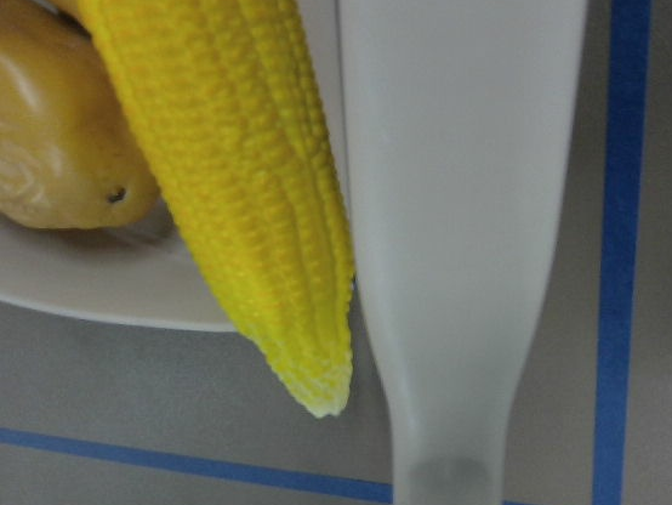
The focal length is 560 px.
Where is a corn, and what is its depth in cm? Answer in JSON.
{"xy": [203, 47], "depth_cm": 8.9}
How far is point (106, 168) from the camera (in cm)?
15.5
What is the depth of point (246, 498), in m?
0.261
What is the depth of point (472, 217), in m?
0.091
